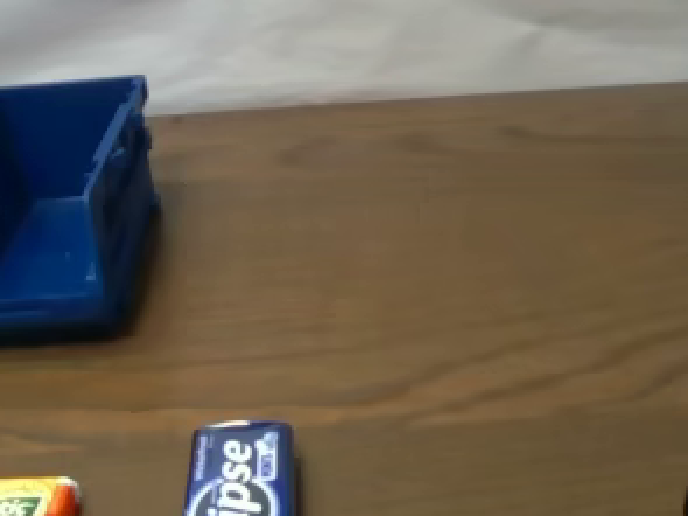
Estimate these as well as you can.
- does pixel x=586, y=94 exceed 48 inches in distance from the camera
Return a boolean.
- false
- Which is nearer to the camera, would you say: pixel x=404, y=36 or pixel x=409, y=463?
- Going with pixel x=409, y=463.
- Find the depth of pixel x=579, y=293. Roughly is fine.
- That's 16 inches.
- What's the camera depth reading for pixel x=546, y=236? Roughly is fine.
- 18 inches.
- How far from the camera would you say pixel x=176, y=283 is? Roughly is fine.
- About 17 inches from the camera.
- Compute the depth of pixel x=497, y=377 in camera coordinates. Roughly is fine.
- It's roughly 14 inches from the lens.
